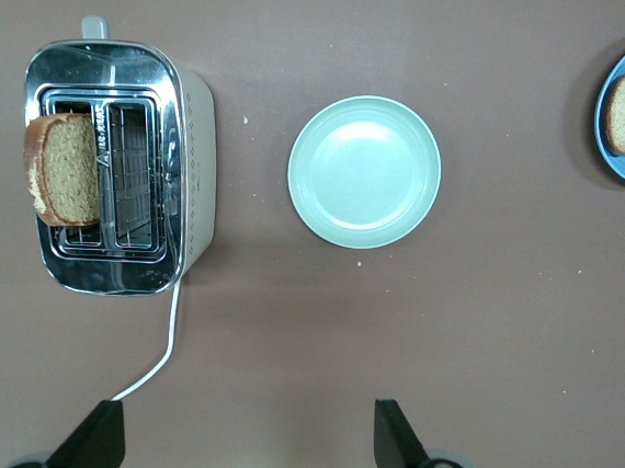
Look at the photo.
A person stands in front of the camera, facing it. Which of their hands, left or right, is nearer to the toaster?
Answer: right
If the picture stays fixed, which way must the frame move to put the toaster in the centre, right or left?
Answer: left
